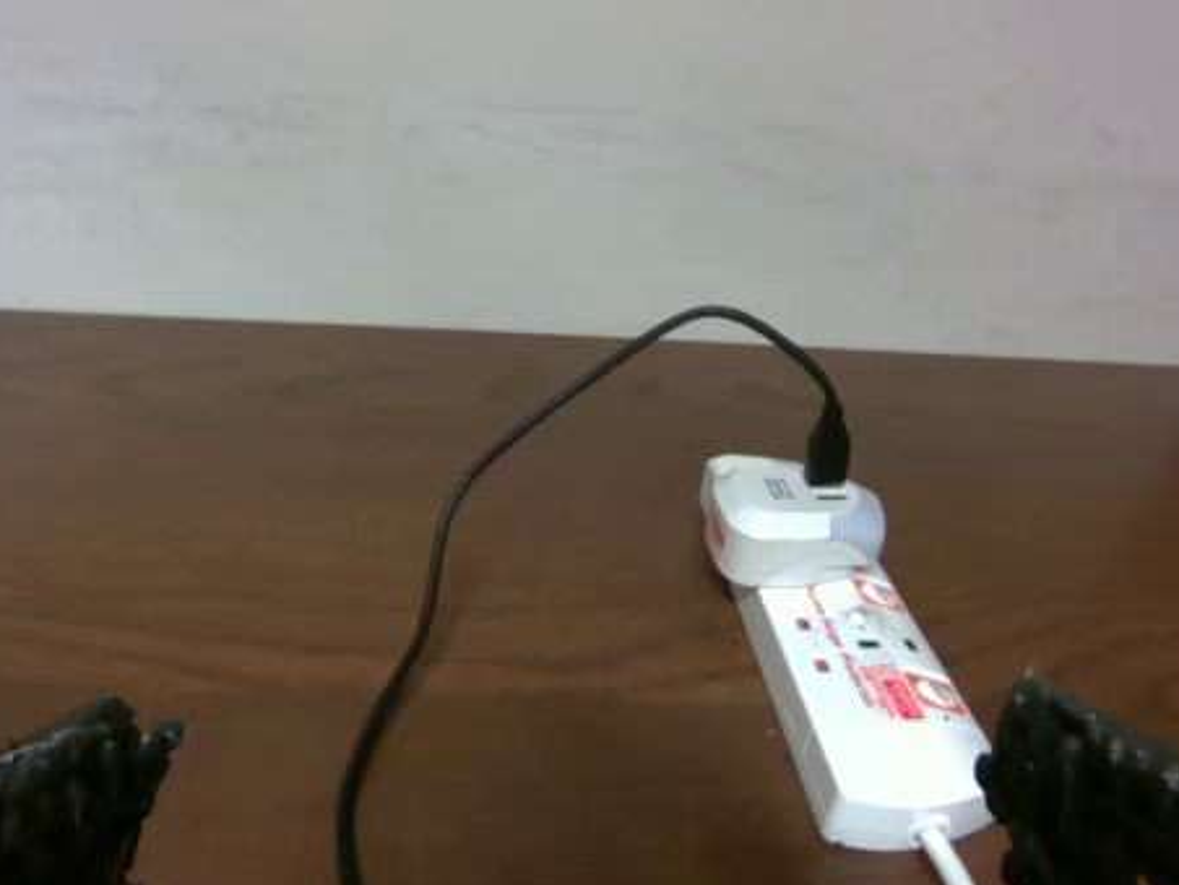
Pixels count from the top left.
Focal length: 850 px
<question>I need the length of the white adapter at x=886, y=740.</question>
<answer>15.6 centimetres</answer>
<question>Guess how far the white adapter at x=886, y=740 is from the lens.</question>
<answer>27.6 centimetres</answer>
